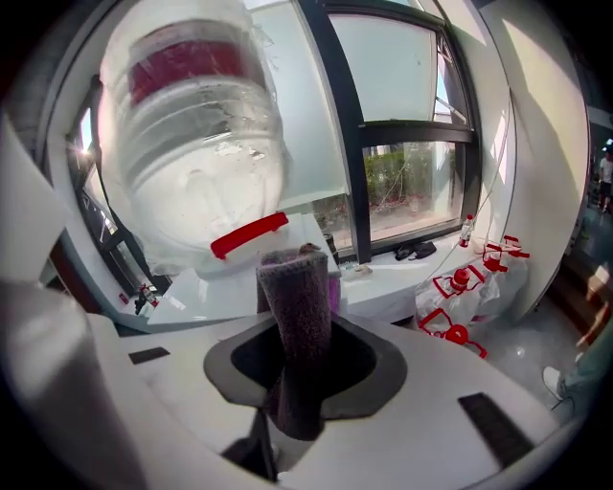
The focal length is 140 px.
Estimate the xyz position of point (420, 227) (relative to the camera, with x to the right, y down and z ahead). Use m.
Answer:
(0.794, -0.103, 0.867)

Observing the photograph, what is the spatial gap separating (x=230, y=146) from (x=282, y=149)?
0.236ft

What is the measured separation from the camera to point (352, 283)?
2.323 feet

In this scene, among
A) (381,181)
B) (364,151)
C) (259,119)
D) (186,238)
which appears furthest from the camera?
(381,181)

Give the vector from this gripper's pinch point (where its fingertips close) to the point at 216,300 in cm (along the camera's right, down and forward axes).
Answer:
(-10.0, 1.6, 4.3)

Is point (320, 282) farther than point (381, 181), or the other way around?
point (381, 181)

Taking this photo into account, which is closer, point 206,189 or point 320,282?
point 320,282

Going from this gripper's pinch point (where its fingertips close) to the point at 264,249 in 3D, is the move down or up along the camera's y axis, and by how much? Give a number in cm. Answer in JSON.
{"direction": "up", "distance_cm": 4.2}

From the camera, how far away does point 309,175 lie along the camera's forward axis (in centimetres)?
68.2

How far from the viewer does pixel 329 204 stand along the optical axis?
0.769m

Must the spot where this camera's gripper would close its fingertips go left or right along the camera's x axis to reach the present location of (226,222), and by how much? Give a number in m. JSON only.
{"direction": "left", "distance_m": 0.083}

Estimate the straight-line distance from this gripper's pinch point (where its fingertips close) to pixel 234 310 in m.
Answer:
0.075

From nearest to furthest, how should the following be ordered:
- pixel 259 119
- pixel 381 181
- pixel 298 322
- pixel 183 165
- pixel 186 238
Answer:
pixel 298 322 < pixel 183 165 < pixel 259 119 < pixel 186 238 < pixel 381 181

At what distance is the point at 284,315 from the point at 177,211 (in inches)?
6.01

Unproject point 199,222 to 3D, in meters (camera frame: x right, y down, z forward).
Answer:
(-0.118, -0.021, 0.137)

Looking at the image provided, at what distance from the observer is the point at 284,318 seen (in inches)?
2.78

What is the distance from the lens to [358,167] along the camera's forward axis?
58.9 cm

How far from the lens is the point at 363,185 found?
2.045 ft

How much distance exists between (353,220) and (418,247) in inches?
18.13

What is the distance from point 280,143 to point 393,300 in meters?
0.761

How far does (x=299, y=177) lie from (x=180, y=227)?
2.099 ft

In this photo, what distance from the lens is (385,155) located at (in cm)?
70.3

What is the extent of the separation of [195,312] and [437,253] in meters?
1.059

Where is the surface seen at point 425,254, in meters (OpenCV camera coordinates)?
(0.685, 0.071, 0.708)

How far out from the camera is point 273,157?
0.507ft

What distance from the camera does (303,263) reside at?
0.068 meters

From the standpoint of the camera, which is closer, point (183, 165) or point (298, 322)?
point (298, 322)
